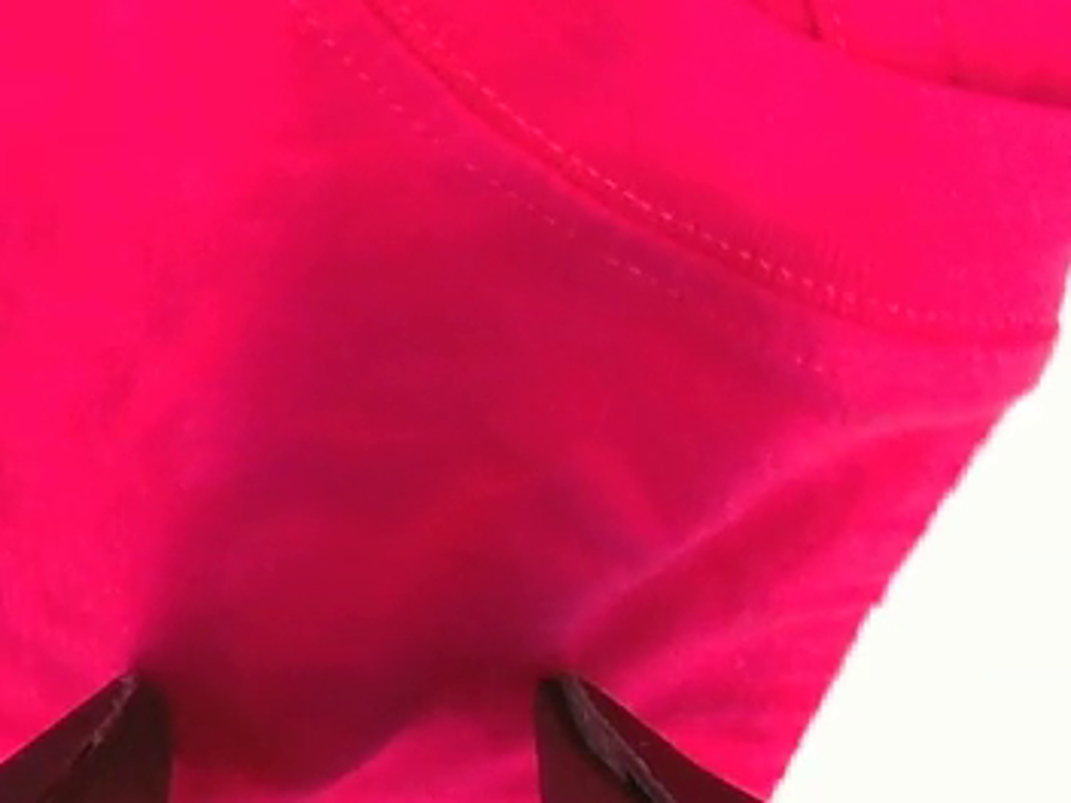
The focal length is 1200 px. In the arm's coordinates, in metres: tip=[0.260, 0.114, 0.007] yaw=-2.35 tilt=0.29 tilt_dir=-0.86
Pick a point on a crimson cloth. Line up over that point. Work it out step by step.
Crimson cloth: at (330, 269)
Spot straight below the gripper: (348, 698)
Gap right in the picture ~ -0.002 m
Gap up in the picture ~ 0.057 m
Picture right, in the arm's axes = (cos(yaw), sin(yaw)) = (cos(-2.35), sin(-2.35)) = (-0.703, -0.711)
Picture up, in the arm's axes = (-sin(yaw), cos(yaw)) = (0.711, -0.703)
Move = gap right * picture right + gap up * picture up = -0.002 * (-0.703, -0.711) + 0.057 * (0.711, -0.703) = (0.042, -0.039) m
Target = tip + move = (0.260, 0.114) + (0.042, -0.039) = (0.302, 0.075) m
Distance to move = sqrt(0.042**2 + (-0.039)**2) = 0.057 m
Lined up already (within 0.02 m)? 0.057 >= 0.02, so no
